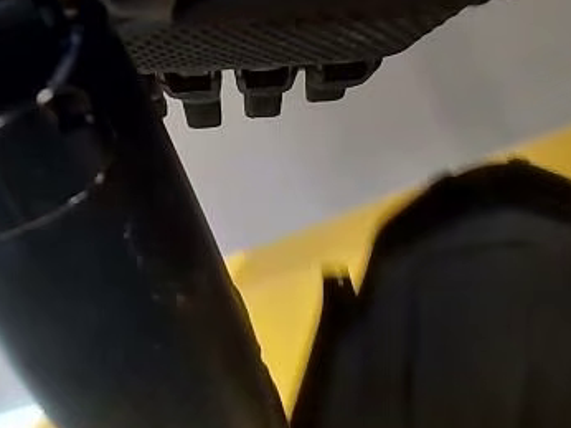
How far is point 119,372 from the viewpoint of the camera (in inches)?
2.27

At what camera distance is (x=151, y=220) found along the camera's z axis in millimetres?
55

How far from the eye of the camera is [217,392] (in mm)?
64

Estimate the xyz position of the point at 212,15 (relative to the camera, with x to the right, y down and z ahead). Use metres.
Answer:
(-0.009, -0.025, 0.063)

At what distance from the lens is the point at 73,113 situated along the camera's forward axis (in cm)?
4.8

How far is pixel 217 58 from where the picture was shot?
0.253 ft

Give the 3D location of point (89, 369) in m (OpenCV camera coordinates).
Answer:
(-0.024, 0.019, 0.056)

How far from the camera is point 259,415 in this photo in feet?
0.226

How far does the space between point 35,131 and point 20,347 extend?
26 millimetres

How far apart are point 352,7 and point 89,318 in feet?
0.162

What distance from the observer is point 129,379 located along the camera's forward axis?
0.058 m

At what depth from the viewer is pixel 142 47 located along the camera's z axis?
69 mm

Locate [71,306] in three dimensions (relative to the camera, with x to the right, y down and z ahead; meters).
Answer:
(-0.024, 0.010, 0.053)

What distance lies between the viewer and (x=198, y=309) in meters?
0.061
